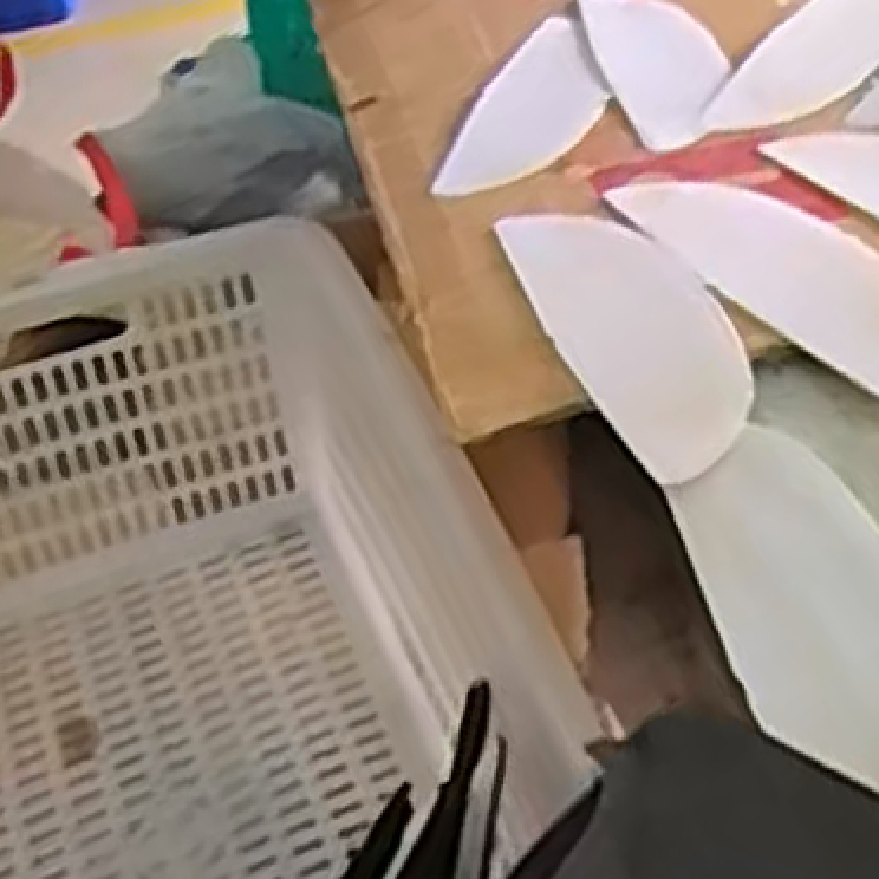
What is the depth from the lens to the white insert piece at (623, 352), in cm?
70.0
